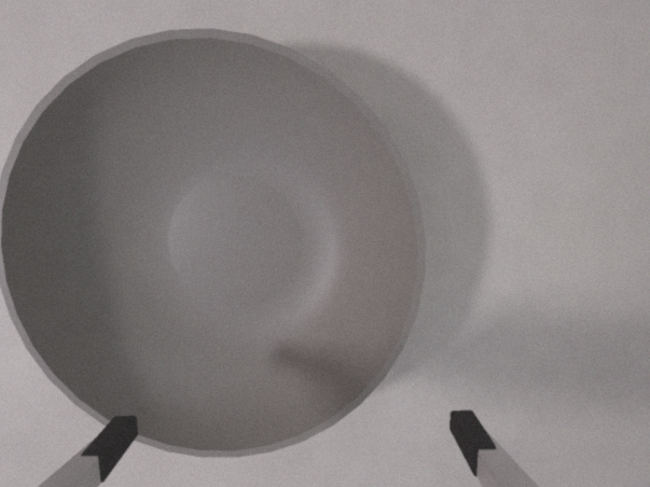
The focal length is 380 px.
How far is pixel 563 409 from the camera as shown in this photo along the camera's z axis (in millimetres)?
192

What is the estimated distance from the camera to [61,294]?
0.160 meters

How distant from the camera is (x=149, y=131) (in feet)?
0.527

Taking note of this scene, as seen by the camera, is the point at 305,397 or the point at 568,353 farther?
the point at 568,353

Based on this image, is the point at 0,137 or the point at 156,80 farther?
the point at 0,137

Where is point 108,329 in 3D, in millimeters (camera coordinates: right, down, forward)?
(-96, 38, 169)

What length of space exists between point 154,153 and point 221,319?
8.2 cm

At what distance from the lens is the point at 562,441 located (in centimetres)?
19.5

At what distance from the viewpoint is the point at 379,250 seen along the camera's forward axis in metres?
0.160

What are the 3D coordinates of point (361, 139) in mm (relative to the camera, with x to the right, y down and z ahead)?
(14, -39, 144)

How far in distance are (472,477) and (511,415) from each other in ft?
0.129

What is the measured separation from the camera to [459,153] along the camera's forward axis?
0.569 feet

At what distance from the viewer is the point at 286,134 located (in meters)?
0.162

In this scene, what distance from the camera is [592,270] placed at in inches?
7.10

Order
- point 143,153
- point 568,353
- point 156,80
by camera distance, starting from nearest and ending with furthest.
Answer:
point 156,80, point 143,153, point 568,353

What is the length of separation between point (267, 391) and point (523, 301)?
0.127m

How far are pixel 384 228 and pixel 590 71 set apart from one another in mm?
115

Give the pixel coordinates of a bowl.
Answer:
[209,242]
